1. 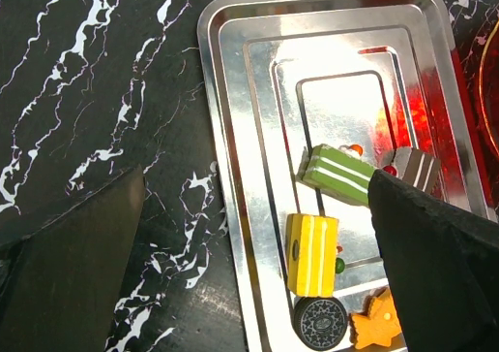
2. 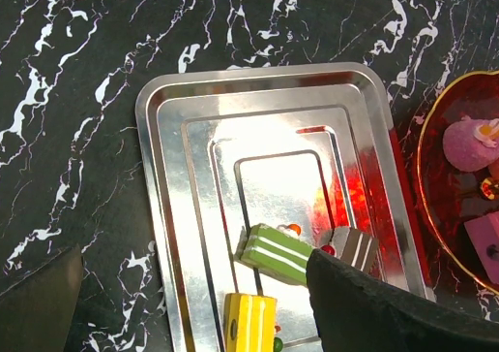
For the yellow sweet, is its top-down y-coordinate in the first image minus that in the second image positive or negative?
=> negative
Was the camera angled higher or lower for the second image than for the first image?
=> higher
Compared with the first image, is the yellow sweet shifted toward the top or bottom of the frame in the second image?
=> bottom
